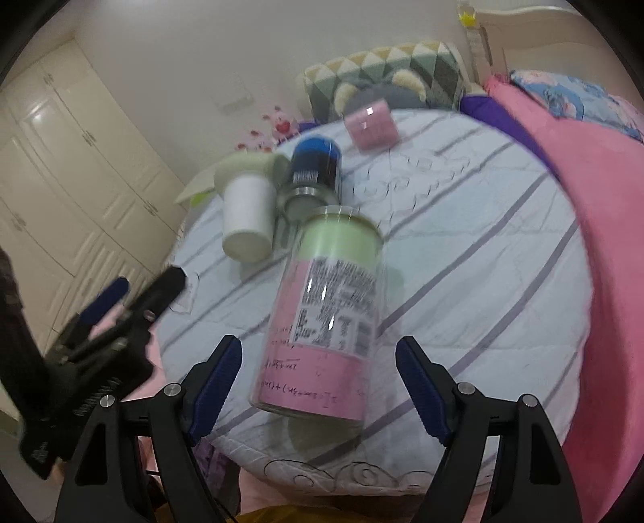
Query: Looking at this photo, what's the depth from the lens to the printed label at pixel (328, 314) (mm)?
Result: 126
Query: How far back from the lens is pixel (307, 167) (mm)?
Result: 235
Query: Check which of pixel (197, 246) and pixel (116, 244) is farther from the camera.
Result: pixel (116, 244)
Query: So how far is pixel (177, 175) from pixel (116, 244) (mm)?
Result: 800
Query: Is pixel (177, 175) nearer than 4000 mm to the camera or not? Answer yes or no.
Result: Yes
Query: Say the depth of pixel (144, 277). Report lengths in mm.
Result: 1584
